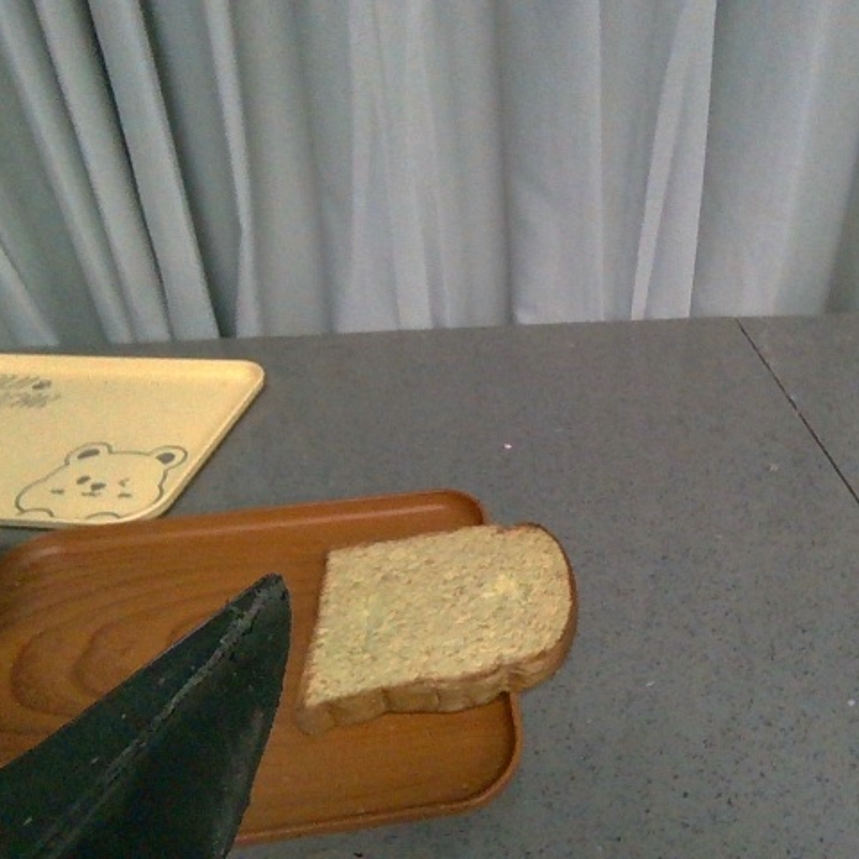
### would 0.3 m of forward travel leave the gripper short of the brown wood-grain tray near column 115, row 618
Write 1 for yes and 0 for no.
0

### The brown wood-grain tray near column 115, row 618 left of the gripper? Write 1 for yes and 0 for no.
1

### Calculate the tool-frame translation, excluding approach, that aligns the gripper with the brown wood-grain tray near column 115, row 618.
0.245 m left, then 0.223 m down

